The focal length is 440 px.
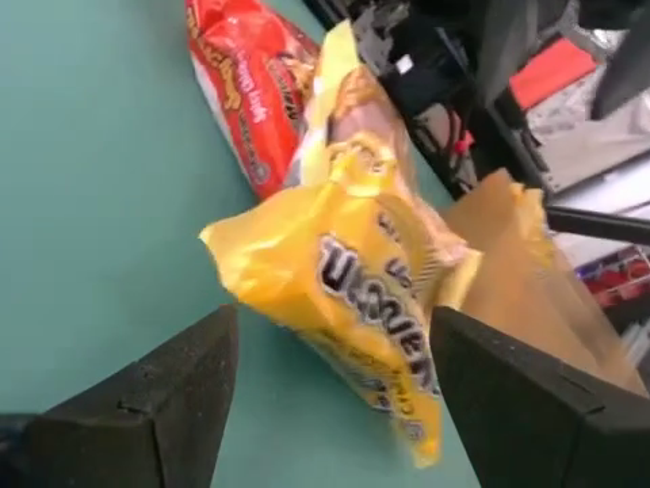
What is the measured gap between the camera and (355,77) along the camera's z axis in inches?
5.92

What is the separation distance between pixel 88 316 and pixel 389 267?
3.58 inches

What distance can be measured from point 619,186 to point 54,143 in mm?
4221

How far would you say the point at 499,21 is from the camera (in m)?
0.180

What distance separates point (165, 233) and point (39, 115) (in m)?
0.056

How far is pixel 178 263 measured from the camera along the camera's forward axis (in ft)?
0.508

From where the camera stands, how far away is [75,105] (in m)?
0.151

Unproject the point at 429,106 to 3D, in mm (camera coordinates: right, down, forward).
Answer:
(100, -133, 432)

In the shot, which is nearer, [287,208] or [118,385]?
[118,385]

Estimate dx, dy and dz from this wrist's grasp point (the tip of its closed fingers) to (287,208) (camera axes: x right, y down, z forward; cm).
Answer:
(-1.4, -3.0, 1.7)

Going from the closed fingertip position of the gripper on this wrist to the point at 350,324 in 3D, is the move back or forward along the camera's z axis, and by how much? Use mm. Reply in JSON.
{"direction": "forward", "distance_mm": 22}

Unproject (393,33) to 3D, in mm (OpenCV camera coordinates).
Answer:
(67, -208, 440)

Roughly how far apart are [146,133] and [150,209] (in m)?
0.038

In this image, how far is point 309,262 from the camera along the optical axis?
0.398 ft

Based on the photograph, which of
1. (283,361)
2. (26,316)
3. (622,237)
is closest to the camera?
(26,316)

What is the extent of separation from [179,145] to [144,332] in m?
0.088

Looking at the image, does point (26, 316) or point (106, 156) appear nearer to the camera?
point (26, 316)

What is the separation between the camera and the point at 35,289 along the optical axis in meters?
0.112

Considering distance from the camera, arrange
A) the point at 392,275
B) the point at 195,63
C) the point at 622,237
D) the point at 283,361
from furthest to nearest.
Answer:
1. the point at 622,237
2. the point at 195,63
3. the point at 283,361
4. the point at 392,275

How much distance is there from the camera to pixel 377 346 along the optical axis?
139 millimetres

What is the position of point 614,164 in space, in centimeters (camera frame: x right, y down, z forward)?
(227.9, -62.6, 361.0)

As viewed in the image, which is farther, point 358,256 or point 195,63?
point 195,63

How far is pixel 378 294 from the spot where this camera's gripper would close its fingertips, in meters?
0.033

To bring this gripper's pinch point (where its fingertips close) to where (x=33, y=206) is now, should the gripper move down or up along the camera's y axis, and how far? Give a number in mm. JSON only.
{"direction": "up", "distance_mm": 31}

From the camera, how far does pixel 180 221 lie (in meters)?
0.165

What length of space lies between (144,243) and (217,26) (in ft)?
0.368

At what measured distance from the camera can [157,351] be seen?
7.7cm
